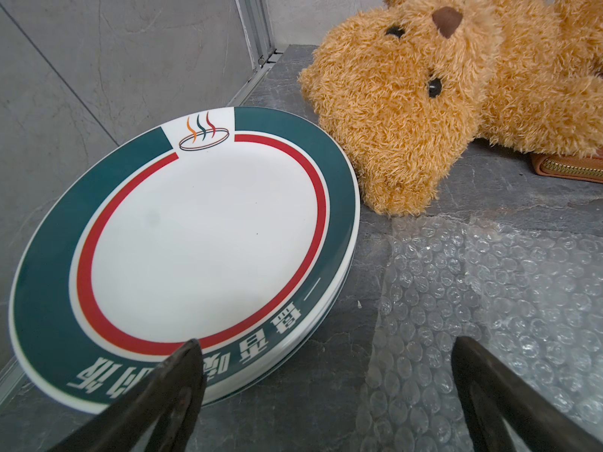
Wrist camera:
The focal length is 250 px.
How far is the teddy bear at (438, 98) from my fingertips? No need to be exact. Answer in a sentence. I'd put it at 15 cm.
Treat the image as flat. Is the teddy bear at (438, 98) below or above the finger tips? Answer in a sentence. In the image, the teddy bear at (438, 98) is above the finger tips.
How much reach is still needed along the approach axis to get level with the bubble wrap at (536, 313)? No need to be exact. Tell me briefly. 4 cm from the fingertips.
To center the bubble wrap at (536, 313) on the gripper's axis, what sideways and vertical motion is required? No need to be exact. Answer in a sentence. Move 12 cm right and 2 cm down.
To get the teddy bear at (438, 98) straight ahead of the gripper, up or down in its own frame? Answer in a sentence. Move up.
